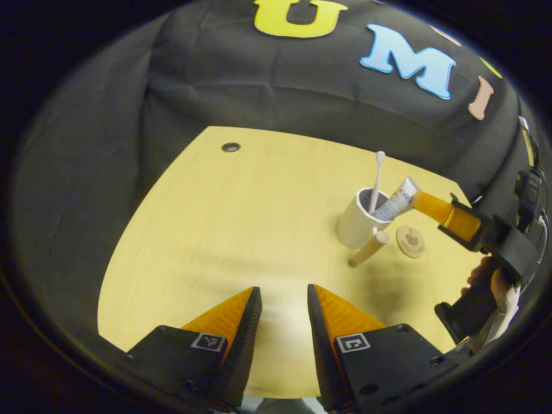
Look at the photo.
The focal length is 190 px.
What's the length of the vector from the wooden cylinder at (369, 248) to the cup at (360, 221) (mm)?
=> 53 mm
What's the length of the vector from the coaster at (410, 241) to the point at (288, 96) (mm)?
=> 664 mm
What's the length of the vector from the point at (175, 87) to the point at (300, 100) (mm)?
=> 551 mm
